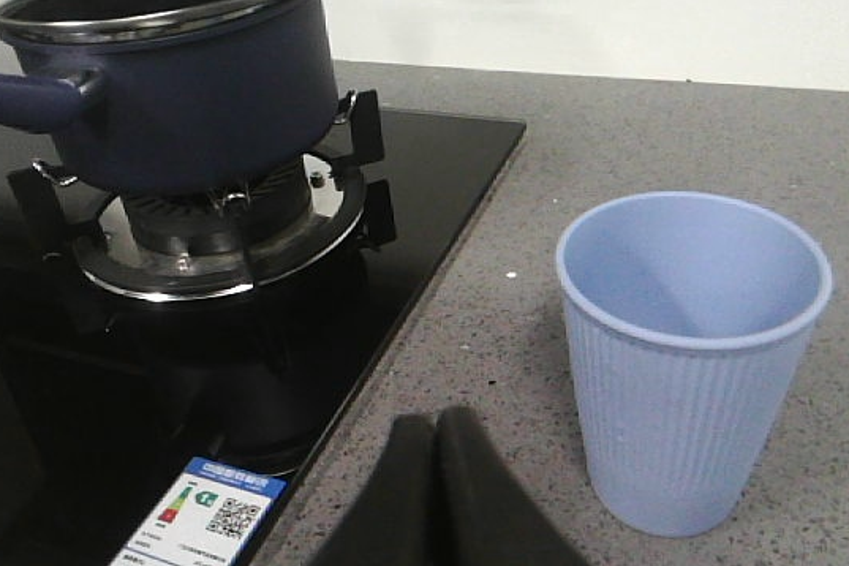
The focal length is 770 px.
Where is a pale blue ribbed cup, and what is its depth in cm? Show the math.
Location: (698, 291)
Endpoints: (596, 491), (726, 197)
Size in the image = sqrt((726 - 596)^2 + (491 - 197)^2) = 321 px
True size ≈ 11.8 cm
Distance from the camera = focal length * true size / size in the image = 770 * 11.8 / 321 = 28.3 cm
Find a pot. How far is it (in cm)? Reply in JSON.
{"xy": [174, 60], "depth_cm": 35.4}
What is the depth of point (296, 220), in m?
0.46
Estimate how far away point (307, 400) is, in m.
0.36
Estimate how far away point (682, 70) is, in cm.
61.5
